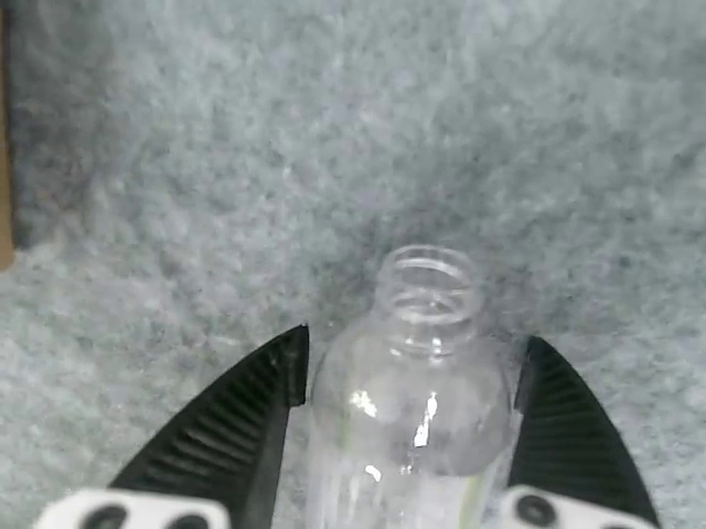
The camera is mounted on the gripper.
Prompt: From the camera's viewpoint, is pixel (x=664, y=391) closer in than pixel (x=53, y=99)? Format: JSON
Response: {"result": false}

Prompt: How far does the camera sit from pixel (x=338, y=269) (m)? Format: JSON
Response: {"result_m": 0.118}

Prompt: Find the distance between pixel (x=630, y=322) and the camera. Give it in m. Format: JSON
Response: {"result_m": 0.118}

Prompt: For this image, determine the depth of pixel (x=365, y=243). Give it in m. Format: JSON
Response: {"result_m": 0.114}

